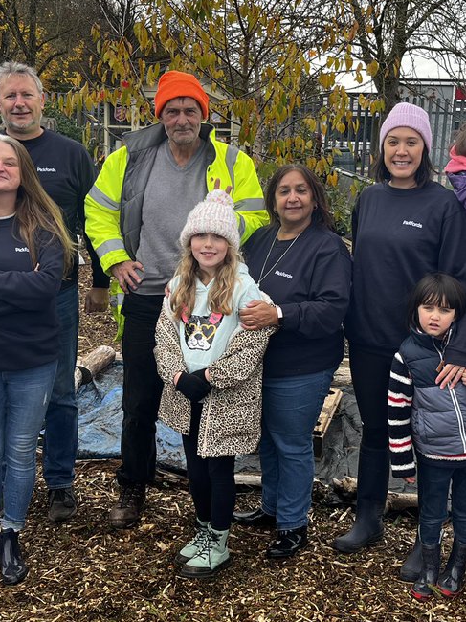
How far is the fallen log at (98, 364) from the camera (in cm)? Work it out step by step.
Endpoints: (74, 377), (116, 351)
Actual size ~ 35.7 cm
Size in the image = sqrt((116 - 74)**2 + (377 - 351)**2) = 49 px
Focal length ~ 760 px
Depth = focal length * actual size / size in the image = 760 * 35.7 / 49 = 553.7 cm
